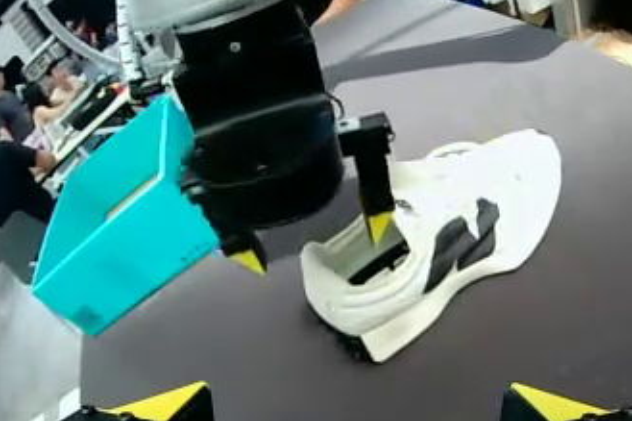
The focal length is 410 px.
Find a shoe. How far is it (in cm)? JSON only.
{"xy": [473, 202], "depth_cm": 33.5}
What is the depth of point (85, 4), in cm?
416.0
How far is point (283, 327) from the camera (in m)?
0.430
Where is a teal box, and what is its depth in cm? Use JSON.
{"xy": [123, 235], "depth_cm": 48.3}
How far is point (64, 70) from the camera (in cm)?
261.4
